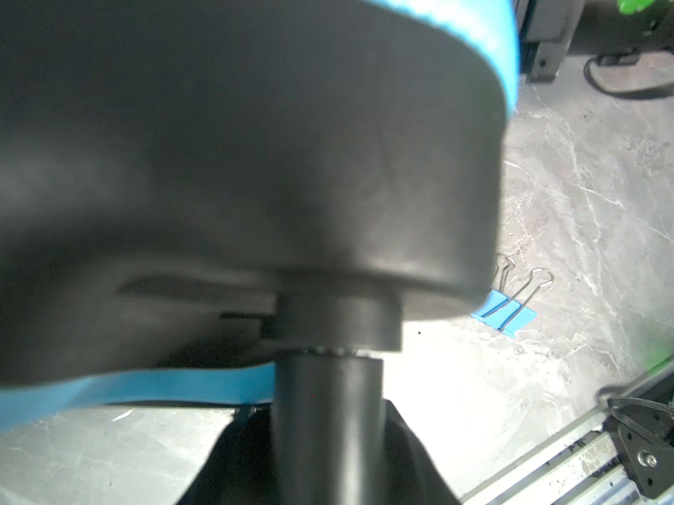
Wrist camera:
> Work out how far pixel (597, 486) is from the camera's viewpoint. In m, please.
About 0.277 meters.
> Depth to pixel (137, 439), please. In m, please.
About 0.200 meters.
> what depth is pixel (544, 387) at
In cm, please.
About 28.9 centimeters.
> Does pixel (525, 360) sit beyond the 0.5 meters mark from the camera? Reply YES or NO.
NO.
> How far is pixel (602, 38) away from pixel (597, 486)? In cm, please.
About 34.7 centimeters.
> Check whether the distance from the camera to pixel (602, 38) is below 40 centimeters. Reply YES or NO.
YES.
